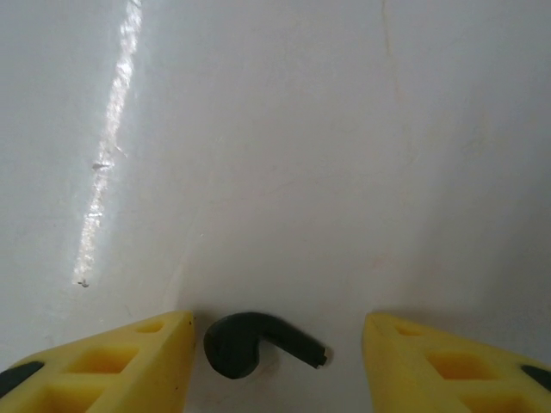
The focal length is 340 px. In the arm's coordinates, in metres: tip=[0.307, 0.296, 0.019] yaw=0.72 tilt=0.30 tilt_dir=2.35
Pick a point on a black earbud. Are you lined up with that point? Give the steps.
Black earbud: at (232, 339)
Where the gripper would land: (278, 327)
Offset right in the image ≈ -0.012 m
Offset up in the image ≈ -0.001 m
Image right, in the arm's axes = (cos(yaw), sin(yaw)) = (cos(0.72), sin(0.72)) = (0.752, 0.659)
Image up, in the arm's axes = (-sin(yaw), cos(yaw)) = (-0.659, 0.752)
Move = offset right × image right + offset up × image up = -0.012 × (0.752, 0.659) + (-0.001) × (-0.659, 0.752) = (-0.008, -0.009) m
New position = tip + move = (0.307, 0.296) + (-0.008, -0.009) = (0.299, 0.287) m
Length of the move = √((-0.008)² + (-0.009)²) = 0.012 m
Lined up (within 0.02 m)? 0.012 < 0.02, so yes
